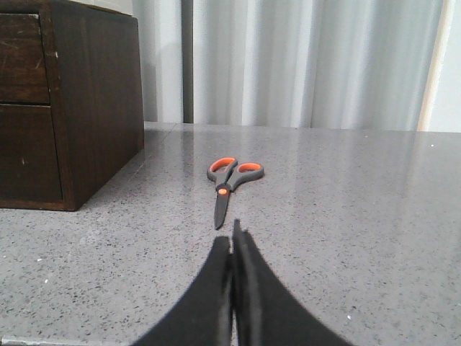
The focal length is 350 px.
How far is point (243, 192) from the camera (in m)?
0.44
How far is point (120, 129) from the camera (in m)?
0.50
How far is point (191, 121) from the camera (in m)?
0.82
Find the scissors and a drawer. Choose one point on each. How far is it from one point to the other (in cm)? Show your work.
Scissors: at (227, 178), depth ≈ 47.2 cm
Drawer: at (23, 76), depth ≈ 33.2 cm
Offset across the image ≈ 21.5 cm
Depth offset = 47.2 - 33.2 = 14.0 cm
Straight-line distance = √(offset across the image² + depth offset²) = √(21.5² + 14.0²) = 25.7 cm
